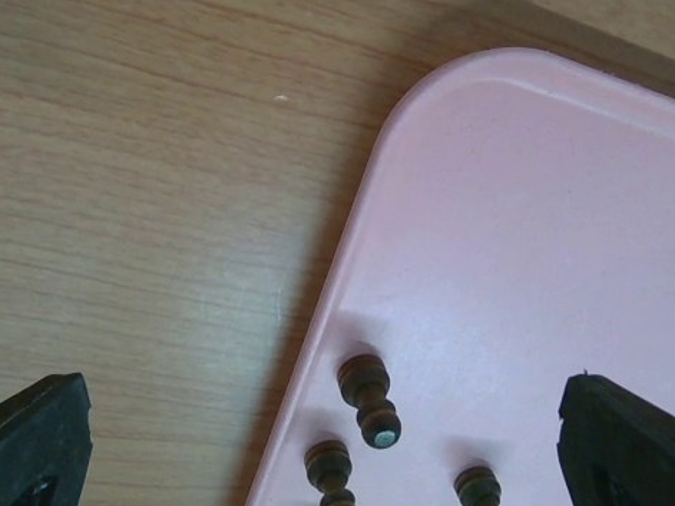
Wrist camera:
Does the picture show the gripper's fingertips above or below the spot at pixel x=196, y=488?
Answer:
above
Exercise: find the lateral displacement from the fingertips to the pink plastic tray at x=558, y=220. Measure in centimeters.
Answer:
right by 7 cm
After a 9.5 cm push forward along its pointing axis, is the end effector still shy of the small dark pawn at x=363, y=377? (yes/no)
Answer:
no
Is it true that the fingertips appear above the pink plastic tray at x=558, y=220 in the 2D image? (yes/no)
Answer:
no
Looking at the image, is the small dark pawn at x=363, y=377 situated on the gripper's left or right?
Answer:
right
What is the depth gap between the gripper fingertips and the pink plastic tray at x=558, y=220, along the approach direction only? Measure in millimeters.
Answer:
about 80 mm
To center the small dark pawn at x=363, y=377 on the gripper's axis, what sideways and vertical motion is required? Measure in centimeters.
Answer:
right by 1 cm; down by 5 cm
